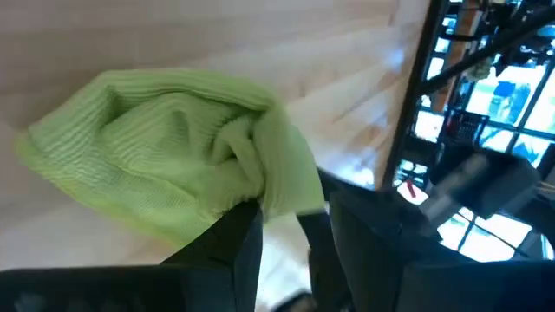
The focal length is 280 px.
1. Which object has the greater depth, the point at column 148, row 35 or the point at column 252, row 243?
point at column 148, row 35
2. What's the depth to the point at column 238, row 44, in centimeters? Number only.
15.2
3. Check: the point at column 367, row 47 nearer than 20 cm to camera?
Nope
